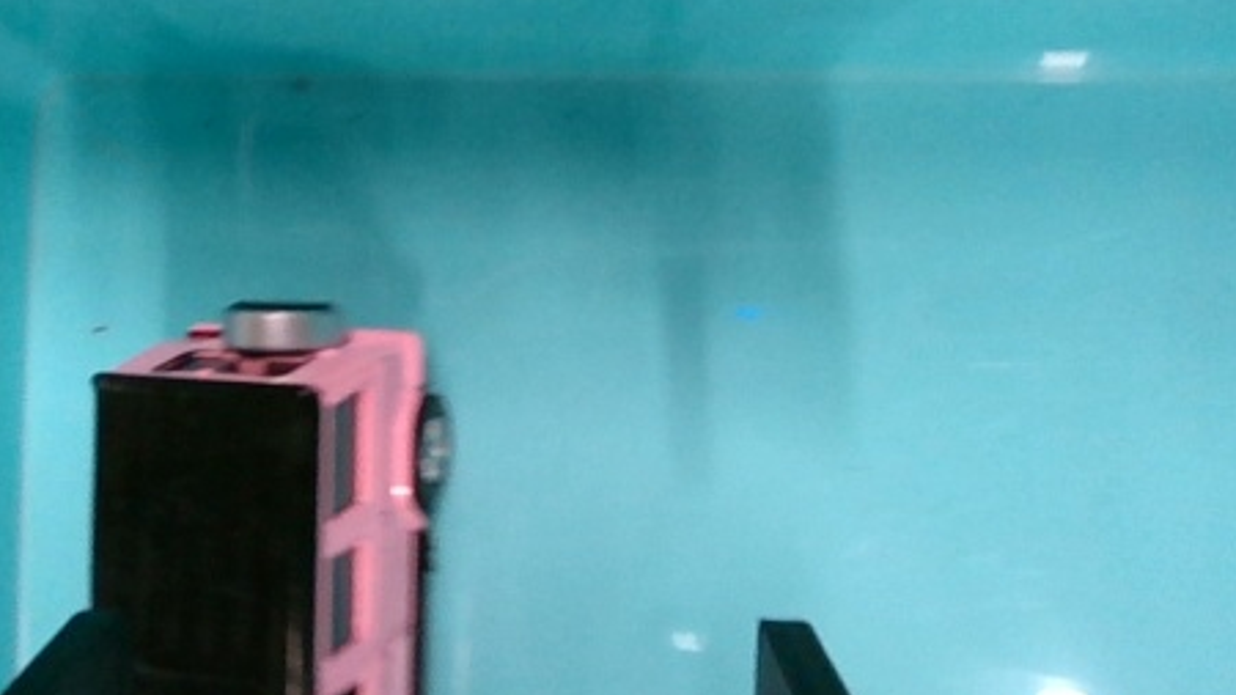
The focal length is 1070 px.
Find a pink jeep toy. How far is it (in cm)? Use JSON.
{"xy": [270, 443], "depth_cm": 17.0}
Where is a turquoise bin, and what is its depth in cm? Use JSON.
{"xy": [866, 182], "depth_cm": 19.5}
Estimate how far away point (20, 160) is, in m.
0.234
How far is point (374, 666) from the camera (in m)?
0.188
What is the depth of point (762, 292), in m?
0.197
